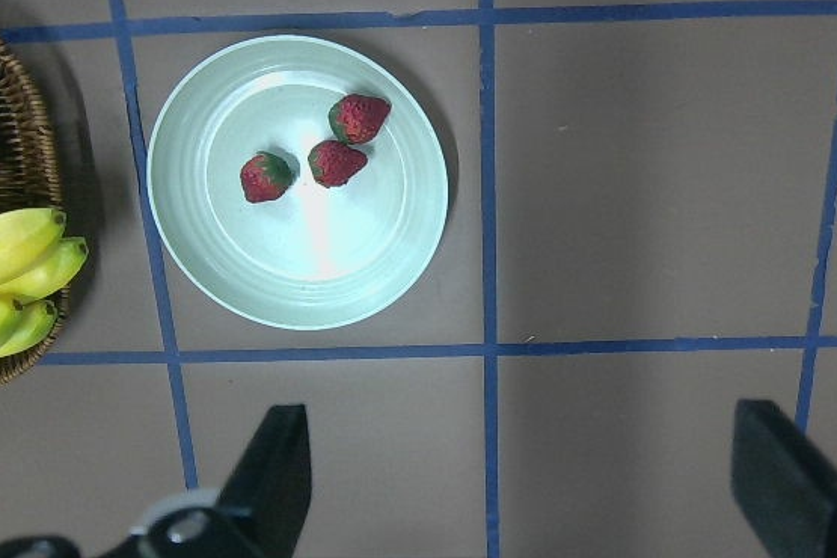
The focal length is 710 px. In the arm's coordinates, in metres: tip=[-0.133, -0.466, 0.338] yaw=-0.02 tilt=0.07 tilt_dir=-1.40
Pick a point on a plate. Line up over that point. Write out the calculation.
Plate: pixel (308, 263)
Where the gripper would land: (489, 165)
Error right in the image ≈ -0.130 m
Error up in the image ≈ -0.067 m
Image right, in the arm's axes = (cos(yaw), sin(yaw)) = (cos(-0.02), sin(-0.02)) = (1.000, -0.020)
Image up, in the arm's axes = (-sin(yaw), cos(yaw)) = (0.020, 1.000)
Move = error right × image right + error up × image up = -0.130 × (1.000, -0.020) + (-0.067) × (0.020, 1.000) = (-0.131, -0.064) m
Target = tip + move = (-0.133, -0.466) + (-0.131, -0.064) = (-0.264, -0.530) m
Distance to move = √((-0.131)² + (-0.064)²) = 0.146 m
Lined up before the move (within 0.02 m)? 0.146 ≥ 0.02, so no
